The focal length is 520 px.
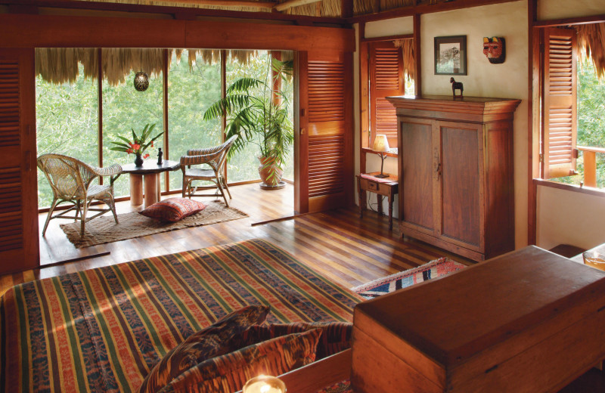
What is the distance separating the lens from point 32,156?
15.2 feet

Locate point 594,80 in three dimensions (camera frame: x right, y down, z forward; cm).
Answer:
(237, -94, 420)

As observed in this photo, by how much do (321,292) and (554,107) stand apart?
2.78 m

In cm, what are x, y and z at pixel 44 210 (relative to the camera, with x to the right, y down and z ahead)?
(-334, 18, 672)

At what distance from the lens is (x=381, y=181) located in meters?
5.76

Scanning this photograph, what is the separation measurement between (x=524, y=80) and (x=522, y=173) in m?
0.81

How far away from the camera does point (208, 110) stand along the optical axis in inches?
301

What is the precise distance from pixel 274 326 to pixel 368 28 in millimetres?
4914

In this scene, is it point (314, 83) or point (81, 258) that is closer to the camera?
point (81, 258)

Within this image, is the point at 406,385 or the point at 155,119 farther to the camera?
the point at 155,119

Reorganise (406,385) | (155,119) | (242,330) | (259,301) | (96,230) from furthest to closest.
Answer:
(155,119) → (96,230) → (259,301) → (242,330) → (406,385)

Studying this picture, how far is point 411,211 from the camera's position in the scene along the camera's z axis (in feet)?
17.4

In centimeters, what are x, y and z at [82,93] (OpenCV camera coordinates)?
(-291, -137, 686)

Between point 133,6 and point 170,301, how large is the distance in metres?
3.40

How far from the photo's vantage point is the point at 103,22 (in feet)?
16.2

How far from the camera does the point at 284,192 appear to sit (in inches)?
304

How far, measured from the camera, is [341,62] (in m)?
6.45

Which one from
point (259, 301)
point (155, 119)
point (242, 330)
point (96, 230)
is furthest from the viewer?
point (155, 119)

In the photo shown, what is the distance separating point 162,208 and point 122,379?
4149 mm

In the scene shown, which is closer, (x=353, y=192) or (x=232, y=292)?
(x=232, y=292)

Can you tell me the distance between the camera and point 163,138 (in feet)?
24.6

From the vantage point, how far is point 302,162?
20.8ft

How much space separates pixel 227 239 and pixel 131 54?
10.6 ft
